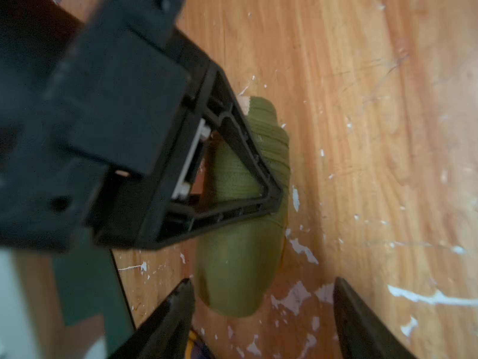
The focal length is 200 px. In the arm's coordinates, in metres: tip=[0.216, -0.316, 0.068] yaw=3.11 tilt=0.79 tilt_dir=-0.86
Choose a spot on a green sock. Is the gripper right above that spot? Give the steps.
Green sock: pixel (242, 249)
Going straight down, the gripper lands at: (301, 259)
Offset right in the picture ~ -0.013 m
Offset up in the picture ~ 0.015 m
Picture right, in the arm's axes = (cos(yaw), sin(yaw)) = (cos(3.11), sin(3.11)) = (-1.000, 0.032)
Picture up, in the arm's axes = (-sin(yaw), cos(yaw)) = (-0.032, -1.000)
Move = offset right * picture right + offset up * picture up = -0.013 * (-1.000, 0.032) + 0.015 * (-0.032, -1.000) = (0.013, -0.015) m
Goal = tip + move = (0.216, -0.316) + (0.013, -0.015) = (0.229, -0.331) m
Distance to move = sqrt(0.013**2 + (-0.015)**2) = 0.01985 m
Lined up (within 0.02 m)? 0.01985 < 0.02, so yes
